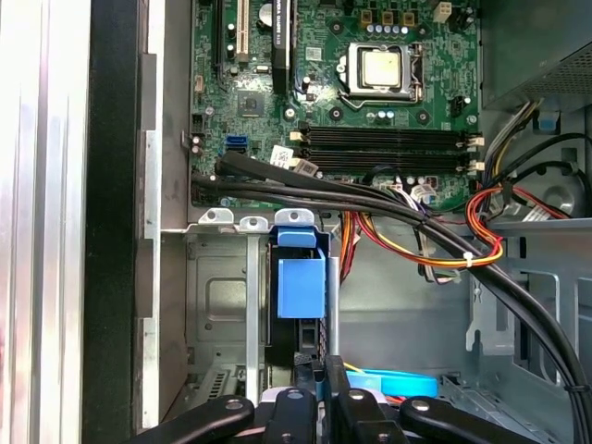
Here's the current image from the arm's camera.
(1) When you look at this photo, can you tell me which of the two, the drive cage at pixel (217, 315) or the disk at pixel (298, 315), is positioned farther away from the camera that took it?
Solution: the drive cage
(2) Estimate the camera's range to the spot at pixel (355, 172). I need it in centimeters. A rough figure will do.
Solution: 31 cm
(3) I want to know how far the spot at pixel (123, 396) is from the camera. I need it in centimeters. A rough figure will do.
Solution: 14 cm
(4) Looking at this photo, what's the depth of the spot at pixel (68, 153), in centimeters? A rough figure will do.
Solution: 31 cm
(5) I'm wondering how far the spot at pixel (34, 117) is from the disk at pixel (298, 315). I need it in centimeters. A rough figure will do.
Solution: 30 cm
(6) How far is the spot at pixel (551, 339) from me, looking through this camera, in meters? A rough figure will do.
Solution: 0.20 m
